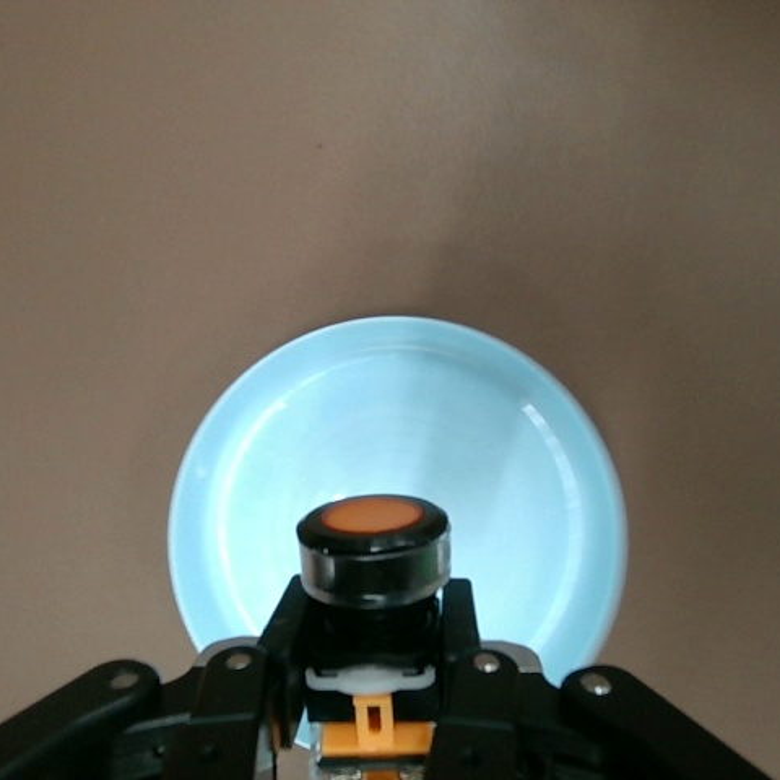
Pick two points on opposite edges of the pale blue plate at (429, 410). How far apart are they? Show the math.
Actual size ≈ 18.1 cm
Edge pixels: (181, 471), (622, 511)
Size in the image = √((622 − 181)² + (511 − 471)²) = 443 px
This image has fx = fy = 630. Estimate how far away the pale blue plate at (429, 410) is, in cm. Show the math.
Depth = focal length × actual size ÷ size in the image = 630 × 18.1 ÷ 443 = 25.7 cm
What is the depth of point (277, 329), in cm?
27.2
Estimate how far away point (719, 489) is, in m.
0.272
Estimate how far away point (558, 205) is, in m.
0.271
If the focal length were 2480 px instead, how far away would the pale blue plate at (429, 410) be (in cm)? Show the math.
Depth = focal length × actual size ÷ size in the image = 2480 × 18.1 ÷ 443 = 101.3 cm
